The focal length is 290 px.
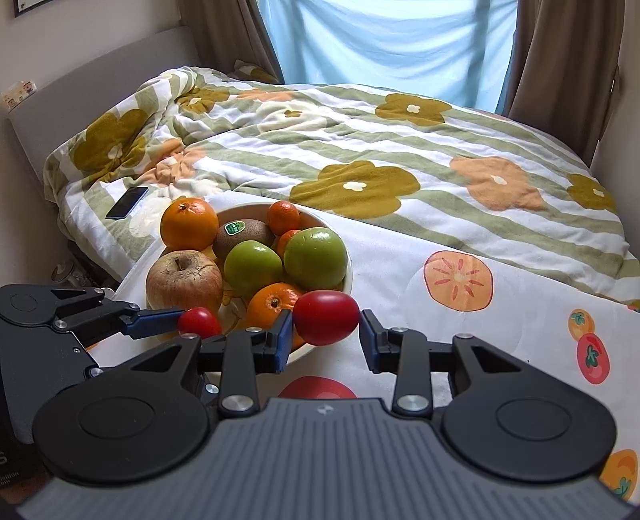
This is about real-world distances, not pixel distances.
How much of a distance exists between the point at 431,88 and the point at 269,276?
4.590 feet

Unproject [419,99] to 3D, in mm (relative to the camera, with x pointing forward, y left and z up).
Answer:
(1013, -370, 563)

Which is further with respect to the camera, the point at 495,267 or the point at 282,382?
the point at 495,267

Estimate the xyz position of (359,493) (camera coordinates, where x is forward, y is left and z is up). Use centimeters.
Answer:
(3.4, -0.6, -3.8)

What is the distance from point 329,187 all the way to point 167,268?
50.7cm

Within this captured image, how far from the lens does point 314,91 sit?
1.077 m

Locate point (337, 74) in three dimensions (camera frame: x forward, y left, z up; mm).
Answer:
(1361, -73, 886)

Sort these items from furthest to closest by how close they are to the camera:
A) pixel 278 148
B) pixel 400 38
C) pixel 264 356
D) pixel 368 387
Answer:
pixel 400 38 → pixel 278 148 → pixel 368 387 → pixel 264 356

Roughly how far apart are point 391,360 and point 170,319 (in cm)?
15.1

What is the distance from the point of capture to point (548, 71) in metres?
0.812

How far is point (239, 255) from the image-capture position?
252 mm

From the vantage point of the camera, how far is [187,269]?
228mm

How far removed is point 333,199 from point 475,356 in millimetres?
594

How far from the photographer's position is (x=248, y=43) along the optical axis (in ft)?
4.279

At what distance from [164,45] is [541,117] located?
1794 millimetres

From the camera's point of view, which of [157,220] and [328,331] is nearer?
[328,331]

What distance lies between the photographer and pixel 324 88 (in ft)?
3.630

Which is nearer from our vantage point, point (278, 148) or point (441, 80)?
point (278, 148)

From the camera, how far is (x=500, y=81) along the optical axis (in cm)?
108.9

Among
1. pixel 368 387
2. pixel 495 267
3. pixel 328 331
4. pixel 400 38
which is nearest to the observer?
pixel 328 331

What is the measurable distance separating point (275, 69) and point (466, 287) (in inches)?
61.44

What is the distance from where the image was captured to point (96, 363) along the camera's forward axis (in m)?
0.097

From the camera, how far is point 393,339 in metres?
0.100
